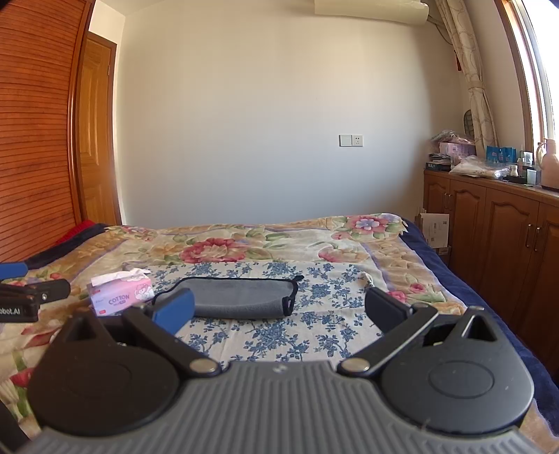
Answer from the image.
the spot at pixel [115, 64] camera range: 1.61 m.
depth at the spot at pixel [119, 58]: 1.64 m.
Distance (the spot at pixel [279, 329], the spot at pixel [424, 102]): 2.00 m.
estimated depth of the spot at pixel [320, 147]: 1.79 m.
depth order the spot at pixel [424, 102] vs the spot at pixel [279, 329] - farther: The spot at pixel [424, 102].
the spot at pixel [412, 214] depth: 1.86 m.
